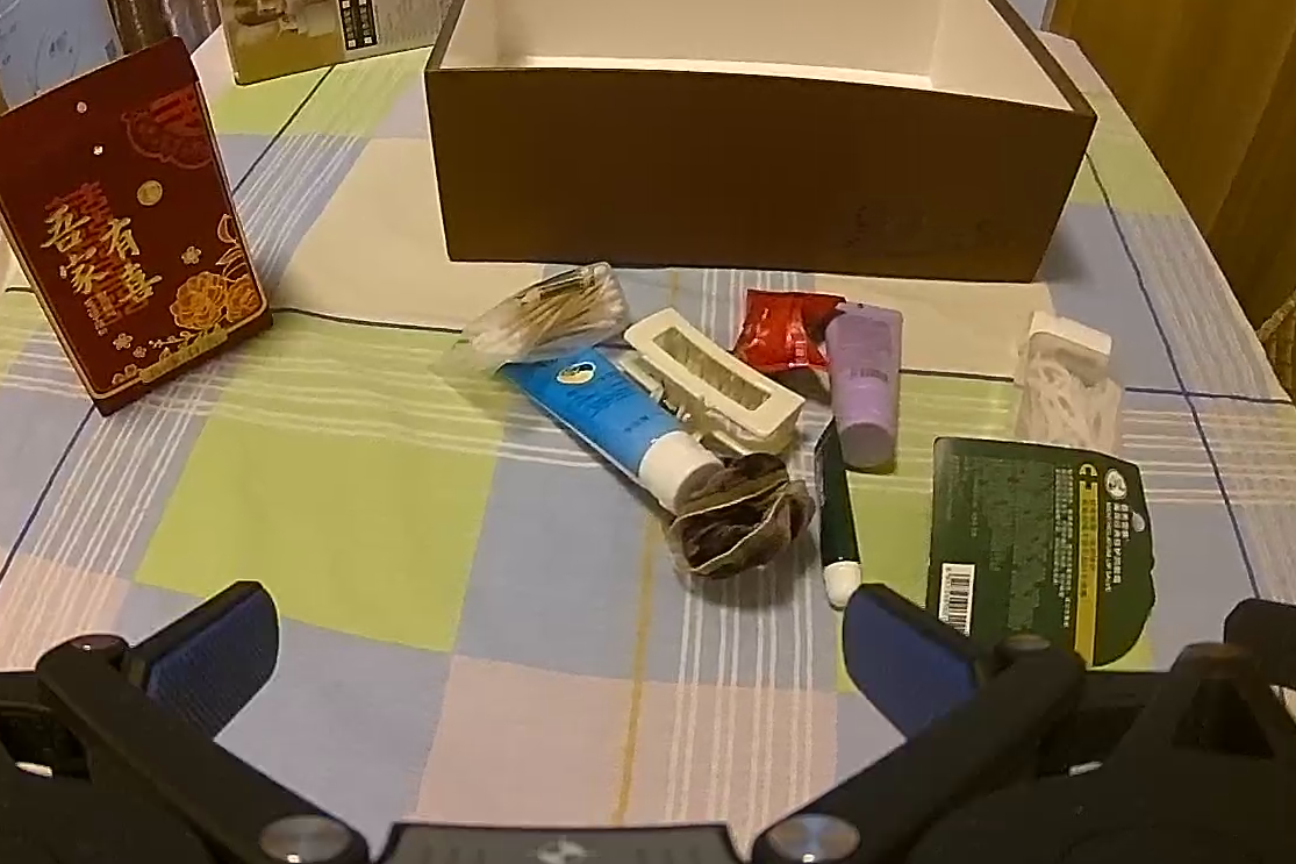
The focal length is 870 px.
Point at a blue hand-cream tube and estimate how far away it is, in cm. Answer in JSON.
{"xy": [580, 387], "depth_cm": 38.5}
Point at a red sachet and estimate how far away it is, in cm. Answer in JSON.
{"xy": [781, 335], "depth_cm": 39.4}
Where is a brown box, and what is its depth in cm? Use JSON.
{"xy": [638, 87], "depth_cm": 38.2}
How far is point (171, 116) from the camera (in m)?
0.34
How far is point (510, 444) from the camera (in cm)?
38.6
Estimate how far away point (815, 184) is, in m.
0.42
